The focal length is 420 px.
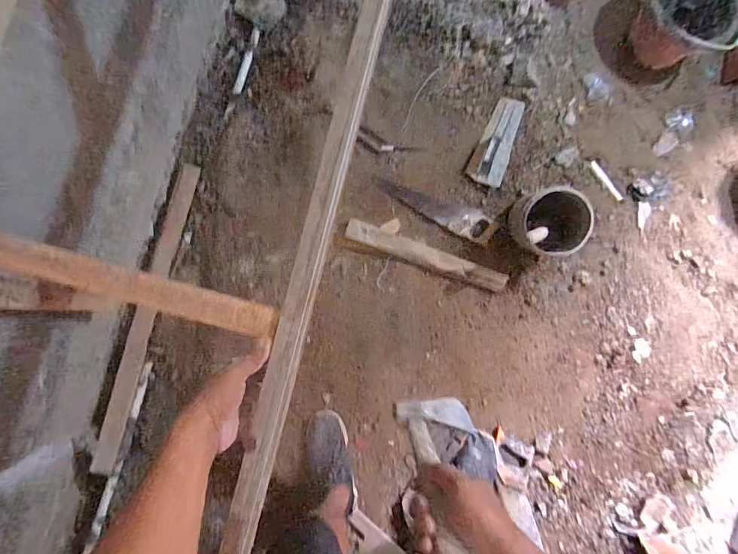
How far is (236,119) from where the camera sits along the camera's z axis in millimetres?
1386

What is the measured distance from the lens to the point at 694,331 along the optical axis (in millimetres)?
1225

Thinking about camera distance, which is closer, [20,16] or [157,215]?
[20,16]

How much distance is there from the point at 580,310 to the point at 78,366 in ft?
4.58

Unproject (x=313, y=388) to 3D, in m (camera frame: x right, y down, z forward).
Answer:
(-0.156, 0.315, 1.185)

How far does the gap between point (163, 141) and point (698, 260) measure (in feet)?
5.42

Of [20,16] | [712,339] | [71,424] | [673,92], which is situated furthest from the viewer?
[673,92]

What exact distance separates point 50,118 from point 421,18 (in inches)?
41.88

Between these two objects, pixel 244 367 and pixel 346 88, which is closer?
pixel 244 367

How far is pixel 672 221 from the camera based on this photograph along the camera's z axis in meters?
1.28

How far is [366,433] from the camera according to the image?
3.873ft

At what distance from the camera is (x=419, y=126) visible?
1307mm

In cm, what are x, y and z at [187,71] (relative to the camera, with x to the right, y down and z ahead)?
(-55.1, -62.5, 128.3)

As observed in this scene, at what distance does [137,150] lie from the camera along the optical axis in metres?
1.12

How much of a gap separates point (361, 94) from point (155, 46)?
0.80 m

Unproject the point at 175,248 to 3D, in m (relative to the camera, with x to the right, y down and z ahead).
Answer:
(-0.595, -0.089, 1.297)

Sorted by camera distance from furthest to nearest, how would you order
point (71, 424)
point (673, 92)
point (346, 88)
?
1. point (673, 92)
2. point (71, 424)
3. point (346, 88)

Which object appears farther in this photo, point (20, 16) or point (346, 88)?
point (20, 16)

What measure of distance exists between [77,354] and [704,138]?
1.98m

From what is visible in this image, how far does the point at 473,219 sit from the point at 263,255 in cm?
63.2

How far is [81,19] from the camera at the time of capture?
82.2cm

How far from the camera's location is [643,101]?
4.605ft

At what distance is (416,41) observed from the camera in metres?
1.33
